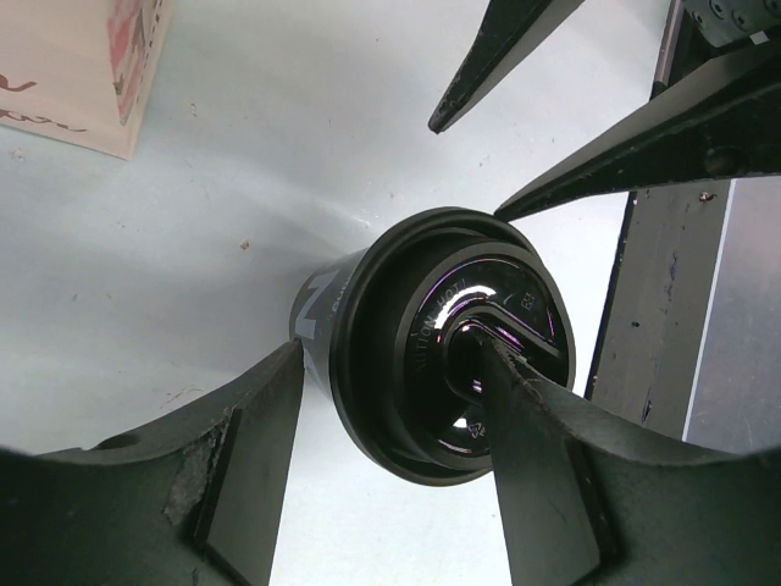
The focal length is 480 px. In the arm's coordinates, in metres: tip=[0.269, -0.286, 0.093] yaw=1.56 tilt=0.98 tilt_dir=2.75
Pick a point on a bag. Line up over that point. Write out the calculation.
Bag: pixel (77, 57)
Where the gripper would land: (388, 353)
Error right in the image ≈ -0.082 m
Error up in the image ≈ 0.071 m
Image right, in the arm's axes = (cos(yaw), sin(yaw)) = (cos(1.56), sin(1.56)) = (0.011, 1.000)
Image up, in the arm's axes = (-sin(yaw), cos(yaw)) = (-1.000, 0.011)
Move = error right * image right + error up * image up = -0.082 * (0.011, 1.000) + 0.071 * (-1.000, 0.011) = (-0.072, -0.081) m
Goal = tip + move = (0.269, -0.286) + (-0.072, -0.081) = (0.197, -0.367) m
Distance to move = sqrt((-0.072)^2 + (-0.081)^2) = 0.108 m
Already lined up (within 0.02 m)? 0.108 >= 0.02, so no
